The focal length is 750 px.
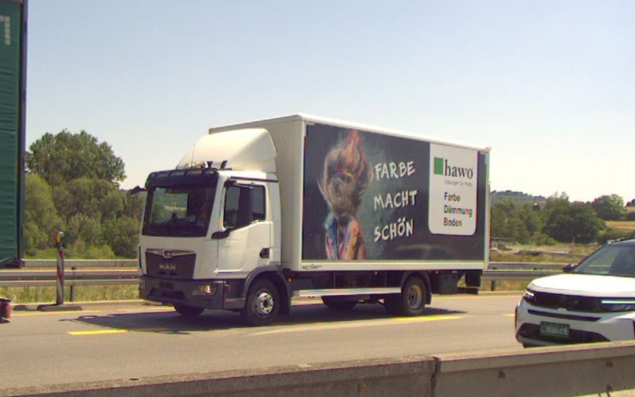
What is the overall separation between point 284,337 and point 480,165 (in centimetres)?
835

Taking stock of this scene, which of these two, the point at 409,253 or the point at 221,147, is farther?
the point at 409,253

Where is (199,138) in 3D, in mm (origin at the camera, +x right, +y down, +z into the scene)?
(-2234, -1093, 14027)

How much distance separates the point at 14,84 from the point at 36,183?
1.02 m

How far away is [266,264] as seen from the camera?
1265cm

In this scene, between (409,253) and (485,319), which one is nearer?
(485,319)

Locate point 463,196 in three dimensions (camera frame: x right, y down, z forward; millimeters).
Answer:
(3129, -26, 17000)

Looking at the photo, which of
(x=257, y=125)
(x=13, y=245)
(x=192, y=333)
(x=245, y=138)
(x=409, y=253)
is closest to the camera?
(x=13, y=245)

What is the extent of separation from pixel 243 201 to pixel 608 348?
20.6ft

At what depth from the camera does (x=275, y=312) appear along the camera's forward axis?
12961mm

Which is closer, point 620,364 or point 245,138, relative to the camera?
point 620,364

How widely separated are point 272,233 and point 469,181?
601 centimetres

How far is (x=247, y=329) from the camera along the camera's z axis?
37.7ft

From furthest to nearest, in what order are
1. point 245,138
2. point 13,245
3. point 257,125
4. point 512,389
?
point 257,125 > point 245,138 > point 13,245 > point 512,389

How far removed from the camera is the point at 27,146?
7.55 metres

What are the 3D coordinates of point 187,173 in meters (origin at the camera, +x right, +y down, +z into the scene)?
(-2.22, -0.42, 12.60)

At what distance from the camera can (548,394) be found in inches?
269

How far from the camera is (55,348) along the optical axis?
9.08m

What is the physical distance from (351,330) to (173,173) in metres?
4.01

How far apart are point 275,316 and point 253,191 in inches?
98.5

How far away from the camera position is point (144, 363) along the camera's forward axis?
820 cm

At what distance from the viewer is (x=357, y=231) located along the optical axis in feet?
47.2

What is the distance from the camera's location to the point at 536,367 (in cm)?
678
